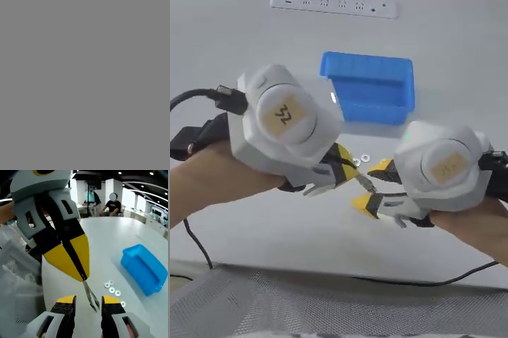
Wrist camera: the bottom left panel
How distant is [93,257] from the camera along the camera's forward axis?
26.6 centimetres

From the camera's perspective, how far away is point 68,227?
0.07 metres

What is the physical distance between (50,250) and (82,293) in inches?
5.98

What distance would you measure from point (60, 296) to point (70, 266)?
14.7cm

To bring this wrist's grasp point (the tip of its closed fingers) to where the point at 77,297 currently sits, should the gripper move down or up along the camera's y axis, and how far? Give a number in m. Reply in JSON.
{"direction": "down", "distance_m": 0.036}

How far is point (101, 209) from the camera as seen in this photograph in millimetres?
1939

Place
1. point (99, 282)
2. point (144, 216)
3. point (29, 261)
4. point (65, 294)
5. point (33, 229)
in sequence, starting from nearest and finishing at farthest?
point (33, 229) < point (65, 294) < point (99, 282) < point (29, 261) < point (144, 216)

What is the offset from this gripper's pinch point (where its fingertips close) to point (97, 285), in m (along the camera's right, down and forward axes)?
(0.025, 0.012, 0.066)

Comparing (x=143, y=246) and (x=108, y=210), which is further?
(x=108, y=210)

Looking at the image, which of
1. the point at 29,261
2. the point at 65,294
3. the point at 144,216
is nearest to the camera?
the point at 65,294

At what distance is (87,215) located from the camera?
1.78 metres

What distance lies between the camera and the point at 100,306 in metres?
0.14

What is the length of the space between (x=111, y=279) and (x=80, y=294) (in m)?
0.10

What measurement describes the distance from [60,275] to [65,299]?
14.0cm

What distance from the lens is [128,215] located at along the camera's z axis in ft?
7.04

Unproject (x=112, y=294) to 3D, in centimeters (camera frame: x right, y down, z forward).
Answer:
(7.4, 10.4, 16.0)

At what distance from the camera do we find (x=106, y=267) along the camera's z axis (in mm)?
229

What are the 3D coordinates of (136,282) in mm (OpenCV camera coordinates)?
(159, 85, 174)

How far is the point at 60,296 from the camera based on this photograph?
0.17 m

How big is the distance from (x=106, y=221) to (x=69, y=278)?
59.1 centimetres

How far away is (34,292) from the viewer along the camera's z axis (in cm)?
17.1

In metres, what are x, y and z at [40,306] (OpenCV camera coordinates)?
(-0.127, 0.142, 0.144)

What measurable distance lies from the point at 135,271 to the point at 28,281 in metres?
0.34

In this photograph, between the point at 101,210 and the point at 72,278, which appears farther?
the point at 101,210

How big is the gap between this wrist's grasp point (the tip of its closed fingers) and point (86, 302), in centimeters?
5.5

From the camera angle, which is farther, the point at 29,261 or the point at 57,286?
the point at 29,261

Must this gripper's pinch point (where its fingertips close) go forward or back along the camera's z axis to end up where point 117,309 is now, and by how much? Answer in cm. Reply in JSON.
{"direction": "back", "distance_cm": 6.5}
